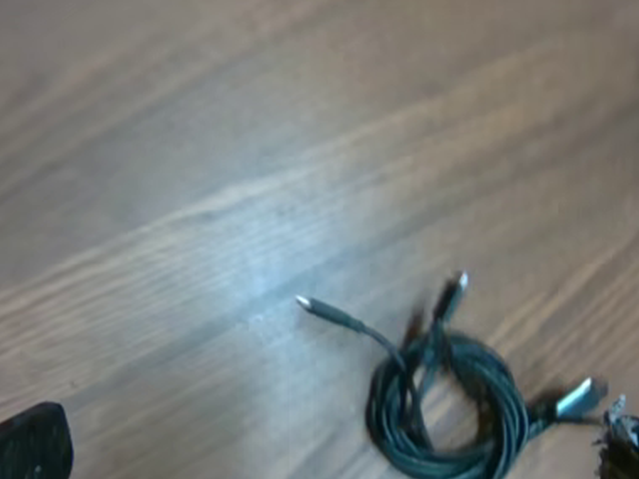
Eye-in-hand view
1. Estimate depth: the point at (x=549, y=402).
358 millimeters
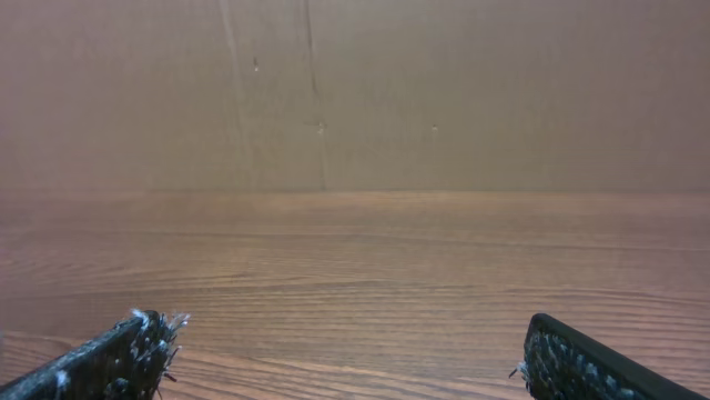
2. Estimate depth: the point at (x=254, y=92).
616 millimeters
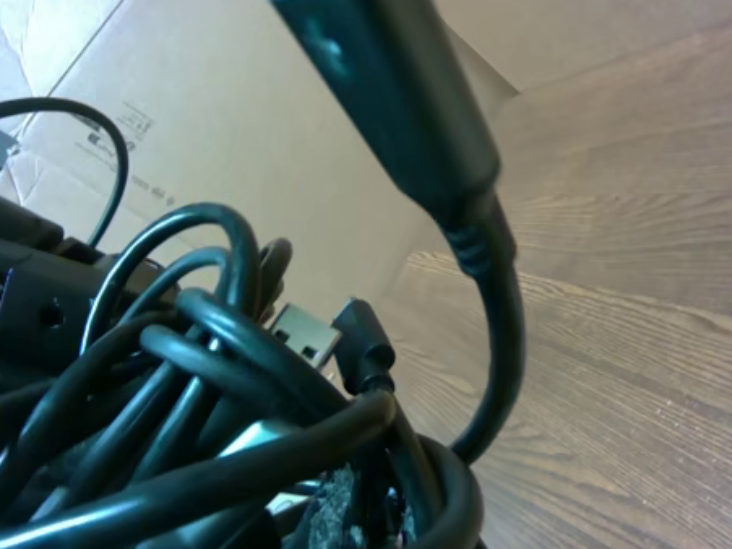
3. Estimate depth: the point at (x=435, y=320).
822 millimeters
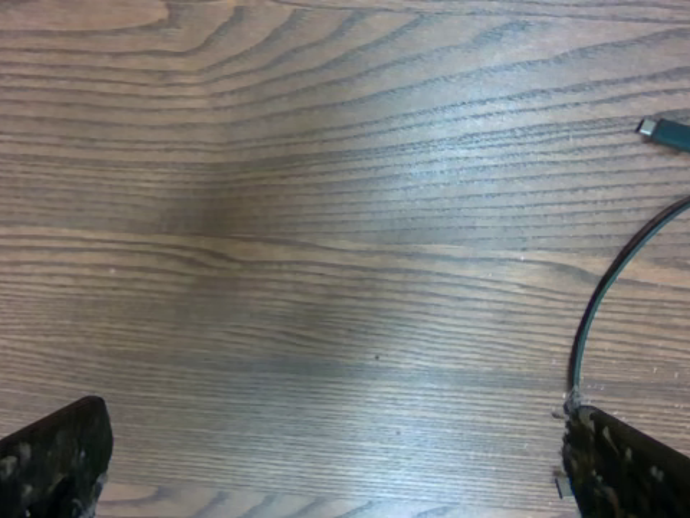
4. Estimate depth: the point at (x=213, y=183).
258 millimeters
